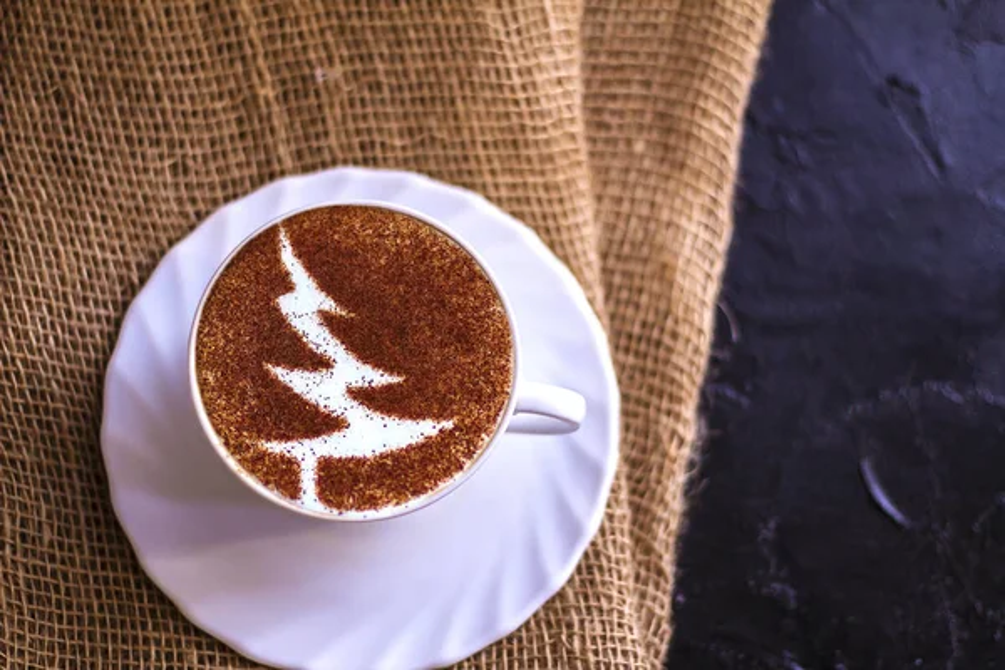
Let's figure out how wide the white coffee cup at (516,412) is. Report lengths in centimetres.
8.3 cm
